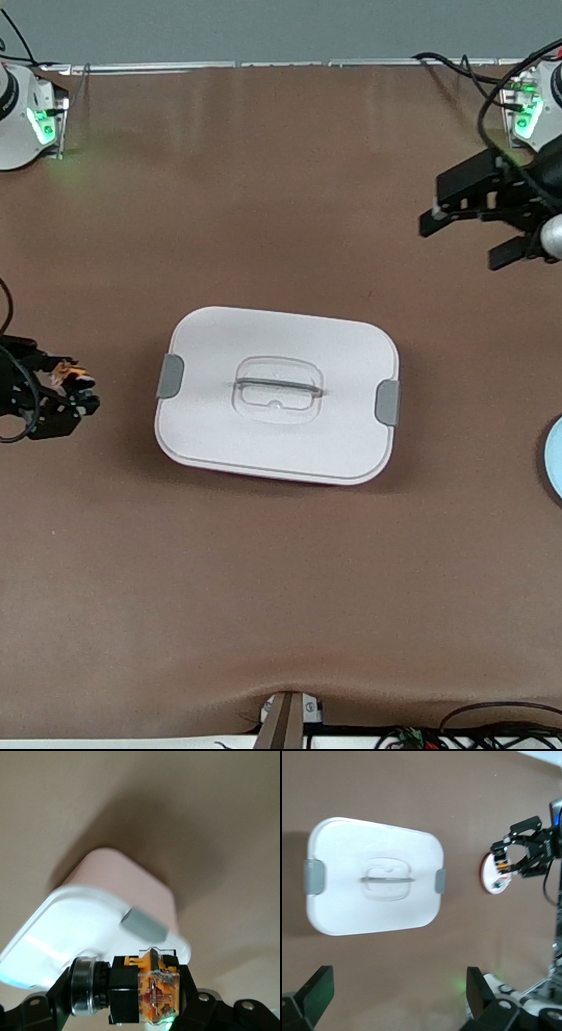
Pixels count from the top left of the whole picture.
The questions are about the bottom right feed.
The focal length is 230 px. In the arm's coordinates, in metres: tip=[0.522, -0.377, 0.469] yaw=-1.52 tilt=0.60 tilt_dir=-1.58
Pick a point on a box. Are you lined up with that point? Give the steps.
Box: pixel (374, 876)
Where the gripper would land, going straight down: (313, 911)
Offset right in the image ≈ 0.127 m
Offset up in the image ≈ 0.063 m
Image right, in the arm's axes = (cos(yaw), sin(yaw)) = (cos(-1.52), sin(-1.52)) = (0.051, -0.999)
Image up, in the arm's axes = (-sin(yaw), cos(yaw)) = (0.999, 0.051)
Move = offset right * image right + offset up * image up = 0.127 * (0.051, -0.999) + 0.063 * (0.999, 0.051) = (0.069, -0.124) m
New position = tip + move = (0.522, -0.377) + (0.069, -0.124) = (0.591, -0.501) m
Distance to move = sqrt(0.069^2 + (-0.124)^2) = 0.142 m
Lined up (within 0.02 m)? 0.142 >= 0.02, so no
